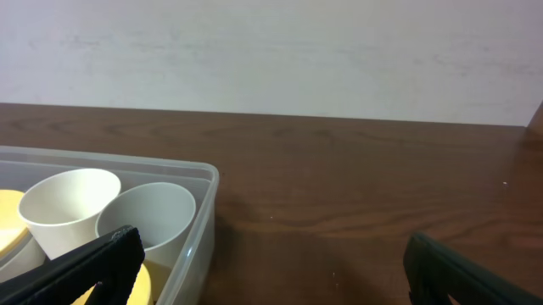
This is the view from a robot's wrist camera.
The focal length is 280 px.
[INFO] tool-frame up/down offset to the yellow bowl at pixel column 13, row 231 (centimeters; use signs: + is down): 8.4
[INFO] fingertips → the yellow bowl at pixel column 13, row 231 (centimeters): 25.1
